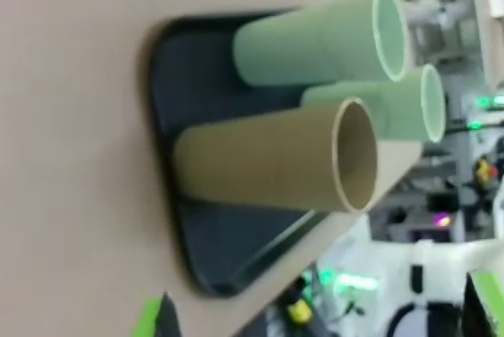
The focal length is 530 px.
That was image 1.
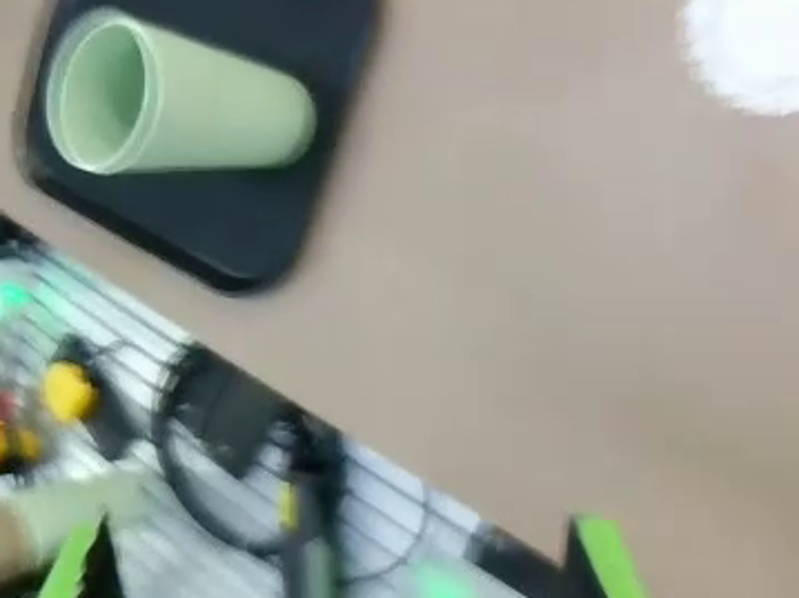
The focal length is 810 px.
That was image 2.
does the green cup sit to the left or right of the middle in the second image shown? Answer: Left
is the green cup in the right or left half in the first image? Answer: Right
